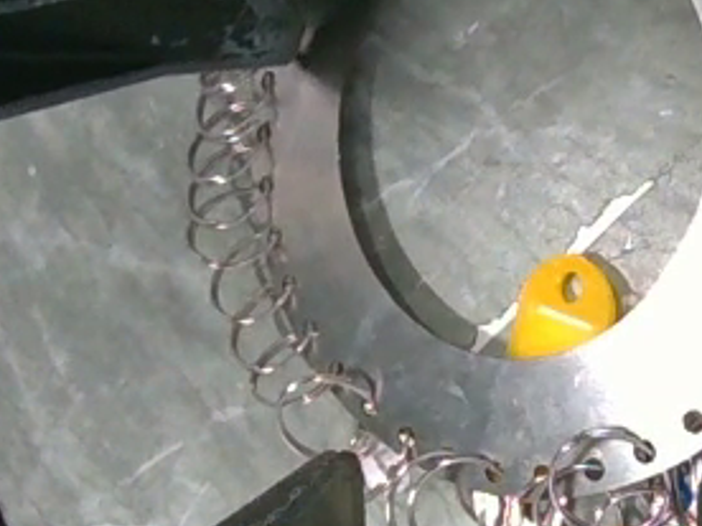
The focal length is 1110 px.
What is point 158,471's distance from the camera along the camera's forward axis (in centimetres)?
29.4

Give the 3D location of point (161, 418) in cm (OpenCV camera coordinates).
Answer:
(-4.6, 4.0, 29.1)

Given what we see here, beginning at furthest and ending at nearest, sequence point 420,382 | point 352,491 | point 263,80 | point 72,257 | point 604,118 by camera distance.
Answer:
point 72,257
point 263,80
point 420,382
point 604,118
point 352,491

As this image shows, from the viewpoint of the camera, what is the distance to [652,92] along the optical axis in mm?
197

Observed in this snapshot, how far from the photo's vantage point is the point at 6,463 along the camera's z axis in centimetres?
33.7

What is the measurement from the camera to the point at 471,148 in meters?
0.225

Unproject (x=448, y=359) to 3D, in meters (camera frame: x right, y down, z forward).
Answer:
(0.020, 0.019, 0.219)

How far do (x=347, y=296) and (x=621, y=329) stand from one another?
0.219 feet

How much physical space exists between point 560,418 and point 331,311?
61mm

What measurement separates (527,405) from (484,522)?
3.3 centimetres

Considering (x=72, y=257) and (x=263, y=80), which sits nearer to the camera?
(x=263, y=80)

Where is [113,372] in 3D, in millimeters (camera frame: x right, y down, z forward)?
(-60, 29, 303)

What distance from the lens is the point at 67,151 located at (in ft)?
1.016

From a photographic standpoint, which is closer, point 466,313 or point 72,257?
point 466,313

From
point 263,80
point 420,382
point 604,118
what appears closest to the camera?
point 604,118

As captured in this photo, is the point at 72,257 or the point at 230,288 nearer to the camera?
the point at 230,288

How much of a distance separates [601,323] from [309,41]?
9.1cm

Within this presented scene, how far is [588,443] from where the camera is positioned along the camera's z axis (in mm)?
197

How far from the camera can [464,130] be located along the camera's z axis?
0.226 metres

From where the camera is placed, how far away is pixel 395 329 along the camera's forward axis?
0.229 metres

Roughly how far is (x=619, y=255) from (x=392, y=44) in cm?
6.9

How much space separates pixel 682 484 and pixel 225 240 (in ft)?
0.422

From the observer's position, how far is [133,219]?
0.967 ft
